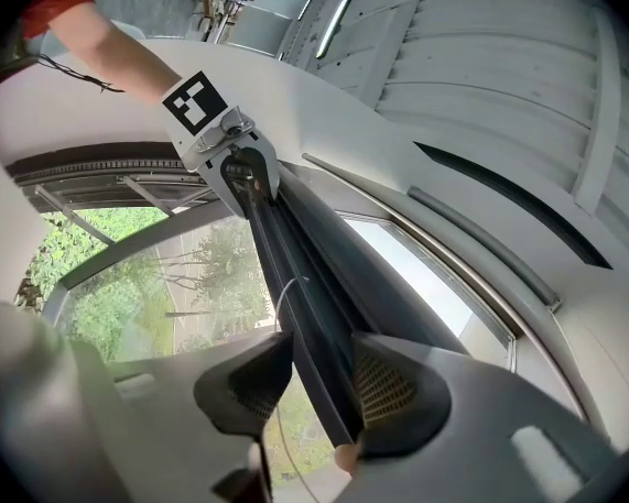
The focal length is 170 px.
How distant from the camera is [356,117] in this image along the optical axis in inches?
15.93

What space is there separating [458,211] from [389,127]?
451 millimetres

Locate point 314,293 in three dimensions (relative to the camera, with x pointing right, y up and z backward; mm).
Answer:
(0, -32, -126)

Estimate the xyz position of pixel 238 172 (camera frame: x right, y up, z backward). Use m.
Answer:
(-0.182, 0.189, -0.361)

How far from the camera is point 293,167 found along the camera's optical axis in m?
0.44

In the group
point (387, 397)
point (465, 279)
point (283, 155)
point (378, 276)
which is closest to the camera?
point (387, 397)

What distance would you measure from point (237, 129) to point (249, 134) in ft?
0.10

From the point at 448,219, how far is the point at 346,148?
517mm

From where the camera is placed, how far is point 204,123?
0.430 feet

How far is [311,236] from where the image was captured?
155 millimetres

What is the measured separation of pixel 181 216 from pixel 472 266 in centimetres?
54.2

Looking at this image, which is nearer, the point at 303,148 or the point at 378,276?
the point at 378,276

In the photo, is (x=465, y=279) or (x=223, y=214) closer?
(x=223, y=214)

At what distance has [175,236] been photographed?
352mm

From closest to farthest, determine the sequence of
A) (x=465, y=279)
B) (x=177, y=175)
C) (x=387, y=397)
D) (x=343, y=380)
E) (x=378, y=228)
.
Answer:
(x=387, y=397), (x=343, y=380), (x=177, y=175), (x=465, y=279), (x=378, y=228)

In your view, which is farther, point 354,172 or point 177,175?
point 354,172

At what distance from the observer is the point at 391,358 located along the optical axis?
0.202ft

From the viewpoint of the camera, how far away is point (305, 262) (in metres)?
0.14

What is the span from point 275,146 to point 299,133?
0.07m

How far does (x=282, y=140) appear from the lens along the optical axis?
0.38 m

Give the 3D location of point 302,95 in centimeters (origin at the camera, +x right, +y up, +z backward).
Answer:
(-3.2, 38.0, -31.9)

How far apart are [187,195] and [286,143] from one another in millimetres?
283

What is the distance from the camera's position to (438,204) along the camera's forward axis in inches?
24.53
